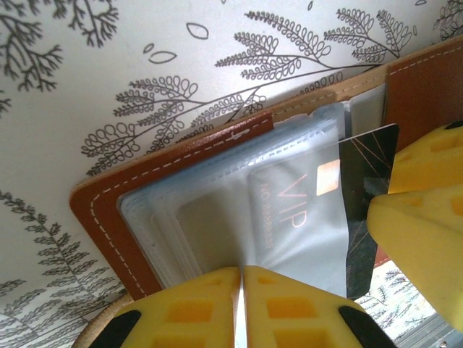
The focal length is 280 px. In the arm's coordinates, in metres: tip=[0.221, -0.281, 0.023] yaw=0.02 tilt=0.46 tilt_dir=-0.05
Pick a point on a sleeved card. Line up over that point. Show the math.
Sleeved card: at (289, 210)
Spot straight below the gripper: (225, 255)
Gap right in the picture: about 0.017 m
Gap up in the picture: about 0.023 m
Picture right, in the arm's axes = (cos(yaw), sin(yaw)) = (cos(0.02), sin(0.02)) = (1.000, 0.020)
Picture up, in the arm's axes = (-sin(yaw), cos(yaw)) = (-0.020, 1.000)
Move = gap right * picture right + gap up * picture up = 0.017 * (1.000, 0.020) + 0.023 * (-0.020, 1.000) = (0.017, 0.023) m
Goal = tip + move = (0.221, -0.281) + (0.017, 0.023) = (0.238, -0.258) m
Distance to move = sqrt(0.017^2 + 0.023^2) = 0.029 m
Lined up to begin with (within 0.02 m)? 0.029 >= 0.02, so no
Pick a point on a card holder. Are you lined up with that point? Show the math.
Card holder: at (108, 217)
Spot straight below the gripper: (225, 255)
Gap right in the picture: about -0.033 m
Gap up in the picture: about 0.031 m
Picture right, in the arm's axes = (cos(yaw), sin(yaw)) = (cos(0.02), sin(0.02)) = (1.000, 0.020)
Picture up, in the arm's axes = (-sin(yaw), cos(yaw)) = (-0.020, 1.000)
Move = gap right * picture right + gap up * picture up = -0.033 * (1.000, 0.020) + 0.031 * (-0.020, 1.000) = (-0.034, 0.030) m
Goal = tip + move = (0.221, -0.281) + (-0.034, 0.030) = (0.187, -0.251) m
Distance to move = sqrt((-0.034)^2 + 0.030^2) = 0.045 m
Lined up (within 0.02 m)? 0.045 >= 0.02, so no
